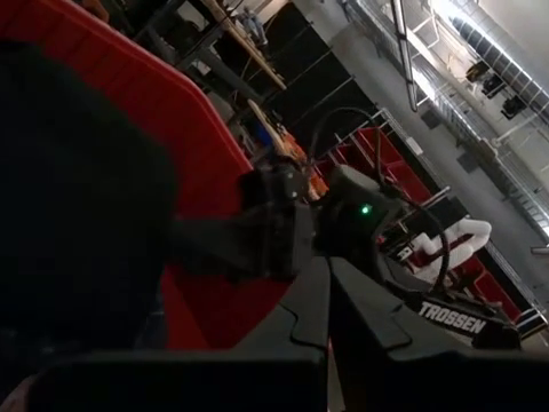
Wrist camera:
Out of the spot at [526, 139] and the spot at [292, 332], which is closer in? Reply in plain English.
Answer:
The spot at [292, 332] is closest.
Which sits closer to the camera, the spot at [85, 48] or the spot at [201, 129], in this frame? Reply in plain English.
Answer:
The spot at [85, 48] is closer.
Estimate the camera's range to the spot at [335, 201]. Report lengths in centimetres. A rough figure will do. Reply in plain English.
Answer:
The depth is 36 cm.
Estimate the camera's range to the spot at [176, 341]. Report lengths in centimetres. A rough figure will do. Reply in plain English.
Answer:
49 cm from the camera.
